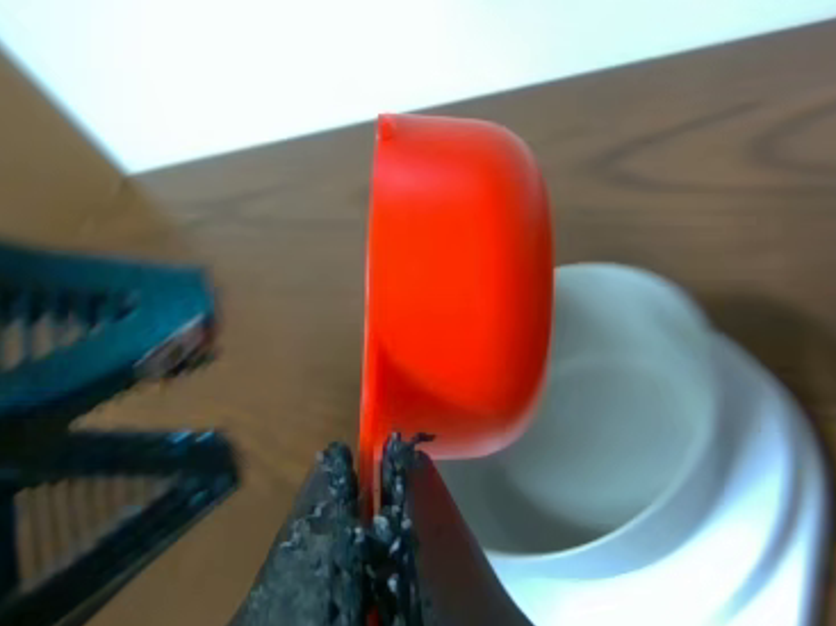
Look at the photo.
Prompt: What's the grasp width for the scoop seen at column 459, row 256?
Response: 26 millimetres

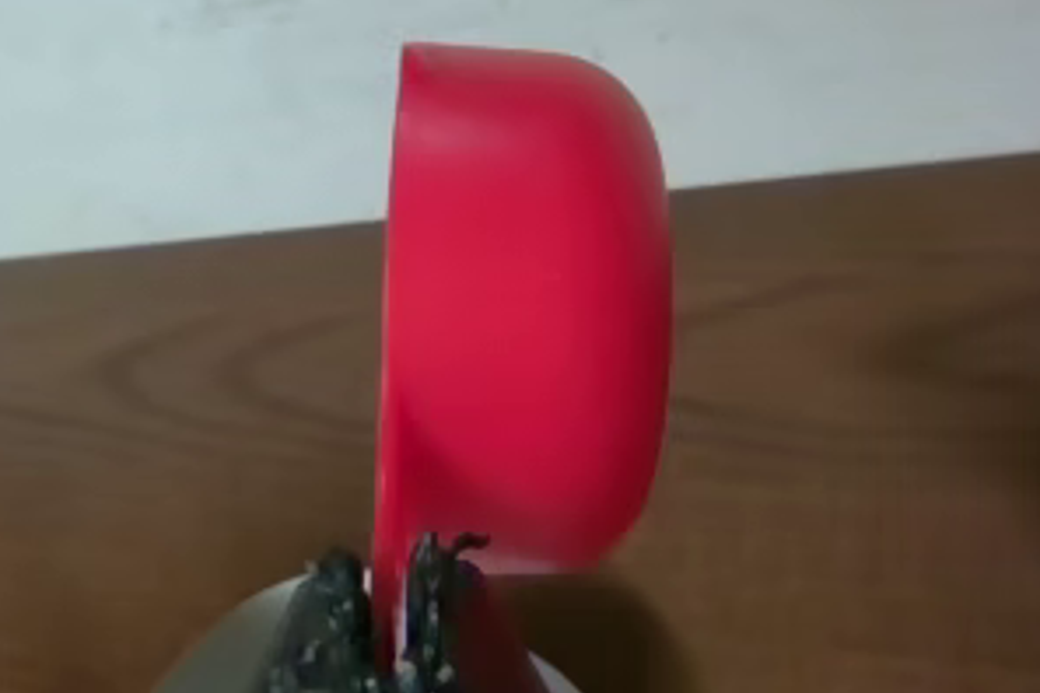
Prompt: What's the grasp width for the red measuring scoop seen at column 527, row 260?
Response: 26 millimetres

